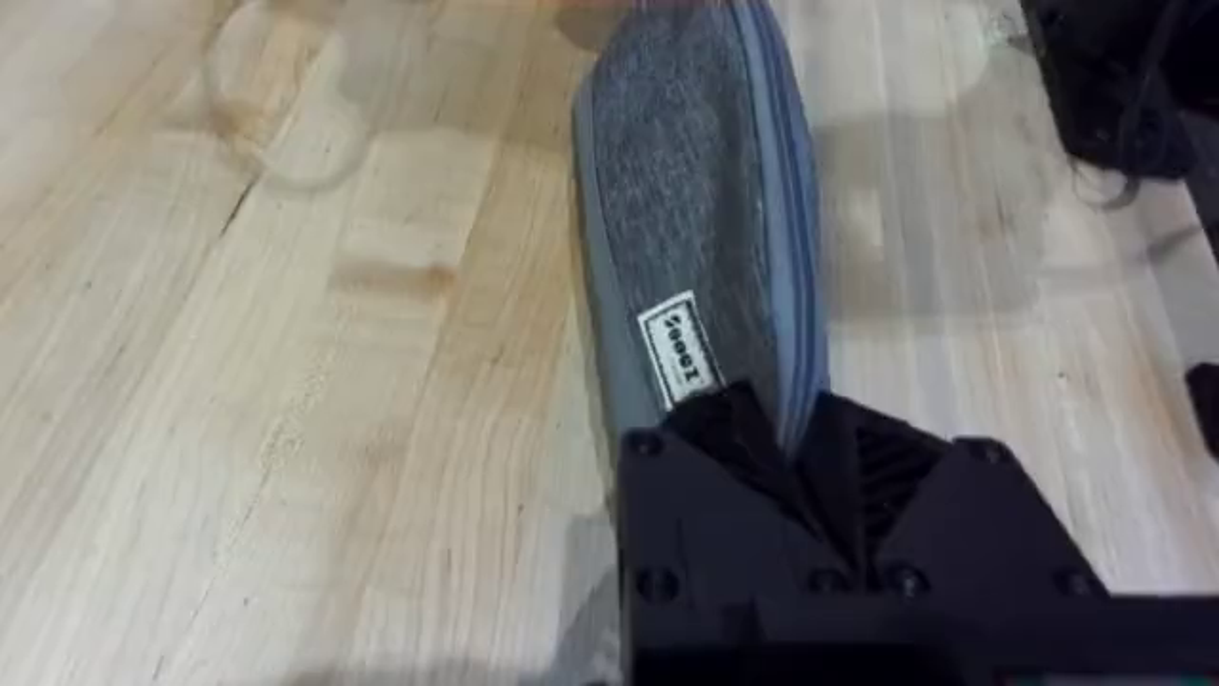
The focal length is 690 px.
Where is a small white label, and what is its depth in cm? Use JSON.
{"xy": [675, 336], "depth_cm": 20.4}
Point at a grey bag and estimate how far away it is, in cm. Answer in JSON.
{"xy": [692, 126], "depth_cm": 20.8}
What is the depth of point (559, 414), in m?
0.251
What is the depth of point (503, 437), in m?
0.244
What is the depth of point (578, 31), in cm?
36.0
